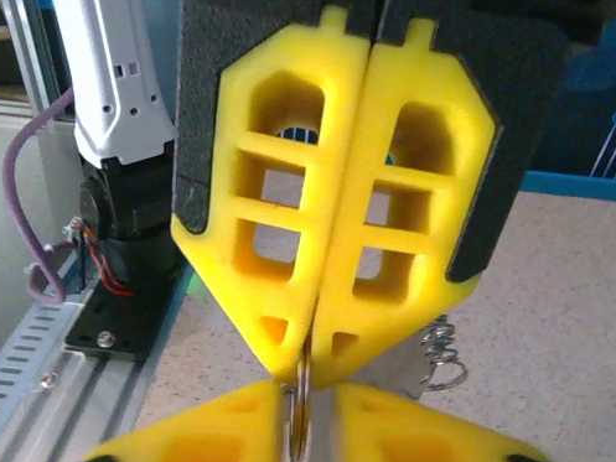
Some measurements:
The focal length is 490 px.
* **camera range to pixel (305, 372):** 8.7 cm
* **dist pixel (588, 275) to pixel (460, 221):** 54.3 cm
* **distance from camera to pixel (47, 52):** 66.2 cm
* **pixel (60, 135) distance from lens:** 68.5 cm
